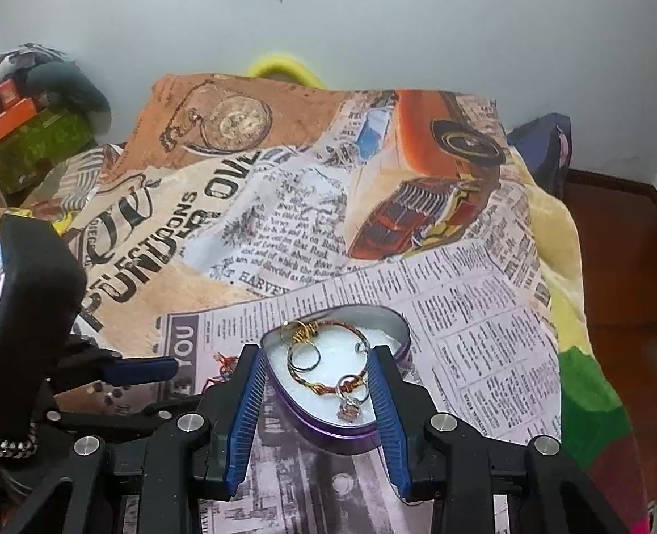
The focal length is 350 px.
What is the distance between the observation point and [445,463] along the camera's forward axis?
67 mm

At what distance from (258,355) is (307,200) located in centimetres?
27.4

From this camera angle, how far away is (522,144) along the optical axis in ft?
3.871

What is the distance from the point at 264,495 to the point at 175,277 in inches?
8.45

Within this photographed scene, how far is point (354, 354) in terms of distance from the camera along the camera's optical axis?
230mm

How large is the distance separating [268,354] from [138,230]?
0.810 ft

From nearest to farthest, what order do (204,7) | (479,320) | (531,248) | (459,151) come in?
(479,320) → (531,248) → (459,151) → (204,7)

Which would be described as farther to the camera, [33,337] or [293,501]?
[293,501]

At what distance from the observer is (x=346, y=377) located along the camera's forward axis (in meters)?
0.211

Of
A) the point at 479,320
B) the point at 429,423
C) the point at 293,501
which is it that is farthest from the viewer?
the point at 479,320

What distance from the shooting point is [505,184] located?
443 millimetres

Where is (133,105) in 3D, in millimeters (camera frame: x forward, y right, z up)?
(1378, -934, 787)

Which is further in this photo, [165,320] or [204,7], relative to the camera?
[204,7]

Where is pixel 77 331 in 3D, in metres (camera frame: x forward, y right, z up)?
(0.232, -0.207, -0.053)

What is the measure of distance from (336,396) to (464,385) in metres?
0.091

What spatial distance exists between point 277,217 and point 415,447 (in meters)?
0.309

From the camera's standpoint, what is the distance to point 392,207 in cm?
36.1

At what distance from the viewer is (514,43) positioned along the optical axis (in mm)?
1050

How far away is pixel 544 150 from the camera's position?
1.110m

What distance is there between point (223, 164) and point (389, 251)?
0.226m

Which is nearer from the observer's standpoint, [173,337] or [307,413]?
[307,413]

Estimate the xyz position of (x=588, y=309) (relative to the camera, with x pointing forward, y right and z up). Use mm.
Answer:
(954, 895, -142)

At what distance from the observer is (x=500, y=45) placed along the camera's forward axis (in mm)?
1069
